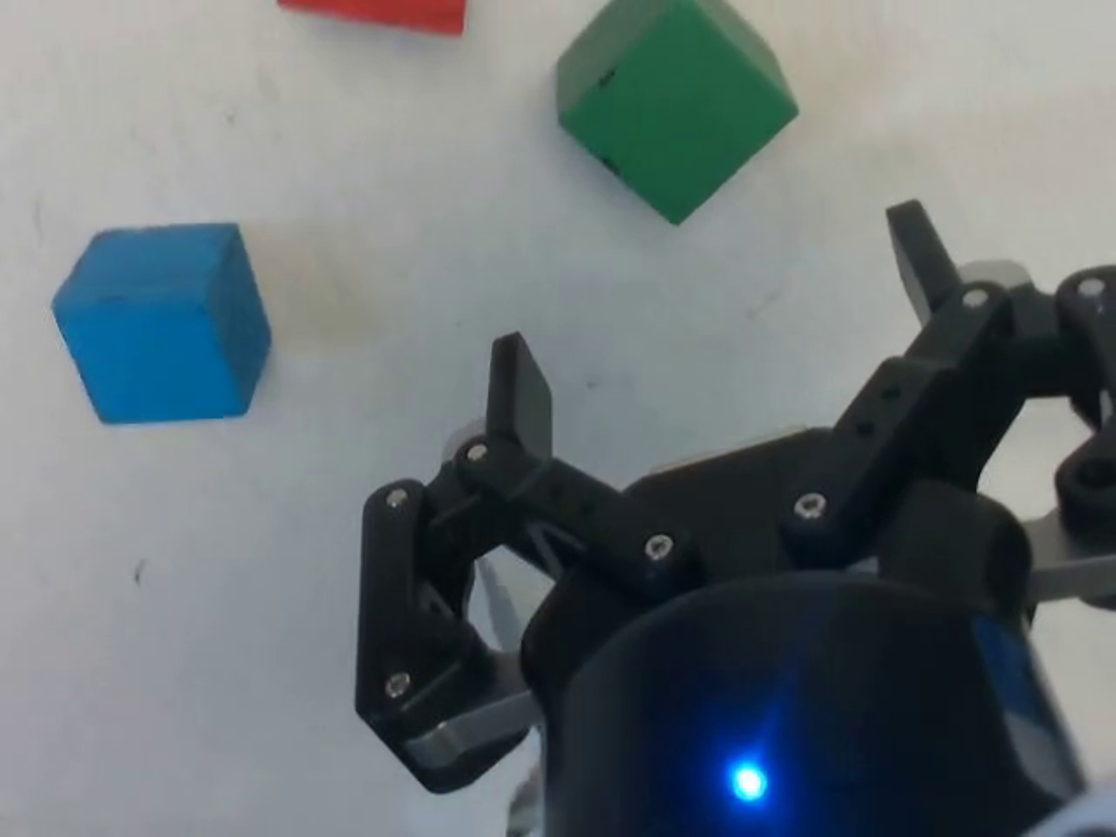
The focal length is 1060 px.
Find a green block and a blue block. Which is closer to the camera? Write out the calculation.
Green block: pixel (679, 103), depth ≈ 30.1 cm
Blue block: pixel (163, 321), depth ≈ 34.2 cm
Compare the depths: 30.1 < 34.2
Answer: green block
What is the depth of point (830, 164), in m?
0.368
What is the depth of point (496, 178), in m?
0.368
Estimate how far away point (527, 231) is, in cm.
38.0
